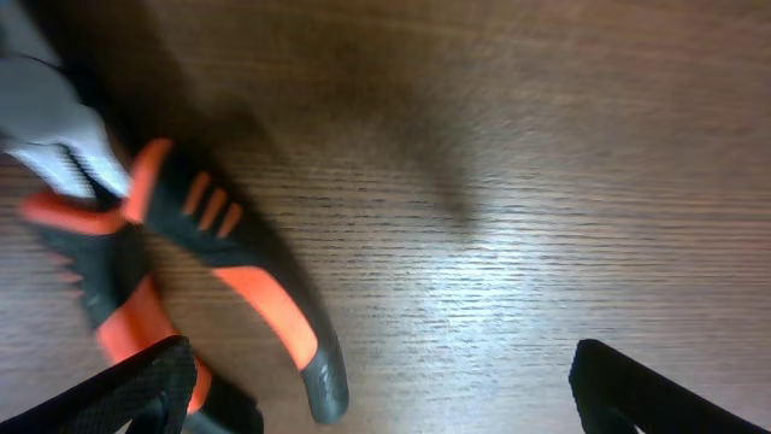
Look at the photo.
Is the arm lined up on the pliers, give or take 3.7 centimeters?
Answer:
No.
